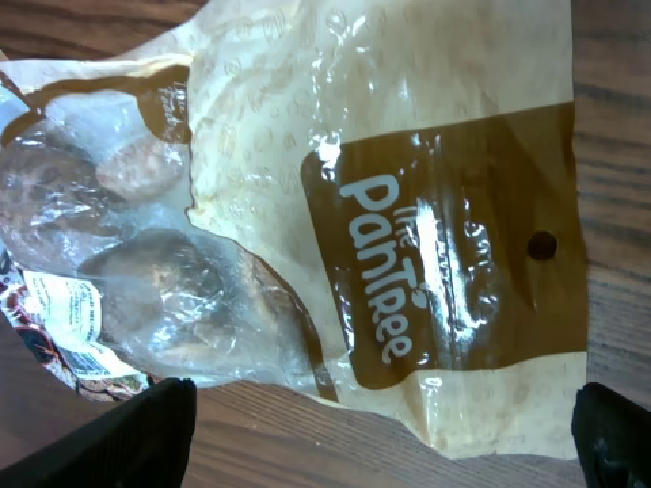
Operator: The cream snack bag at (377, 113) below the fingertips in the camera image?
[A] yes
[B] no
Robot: [B]
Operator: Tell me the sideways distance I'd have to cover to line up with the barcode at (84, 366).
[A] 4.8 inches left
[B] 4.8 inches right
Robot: [A]
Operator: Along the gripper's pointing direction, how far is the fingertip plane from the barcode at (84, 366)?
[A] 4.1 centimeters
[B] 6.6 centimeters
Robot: [B]
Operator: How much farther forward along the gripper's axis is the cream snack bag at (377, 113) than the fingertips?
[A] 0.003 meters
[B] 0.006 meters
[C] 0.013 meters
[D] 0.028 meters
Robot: [D]
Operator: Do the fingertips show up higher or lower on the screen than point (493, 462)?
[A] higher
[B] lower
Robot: [A]
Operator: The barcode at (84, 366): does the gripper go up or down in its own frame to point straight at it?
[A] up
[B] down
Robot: [B]
